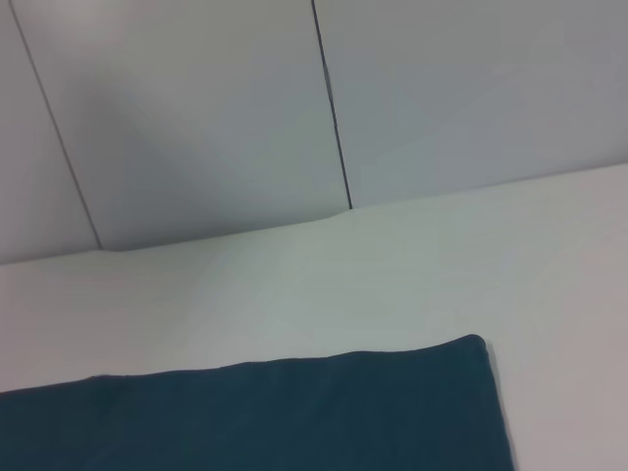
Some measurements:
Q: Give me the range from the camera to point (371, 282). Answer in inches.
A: 25.4 in
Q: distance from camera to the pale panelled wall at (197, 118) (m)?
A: 0.811 m
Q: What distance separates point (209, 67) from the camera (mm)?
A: 783 mm
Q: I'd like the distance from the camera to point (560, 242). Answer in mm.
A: 644 mm
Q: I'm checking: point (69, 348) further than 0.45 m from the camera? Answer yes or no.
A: yes
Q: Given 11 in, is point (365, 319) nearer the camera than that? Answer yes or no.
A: no
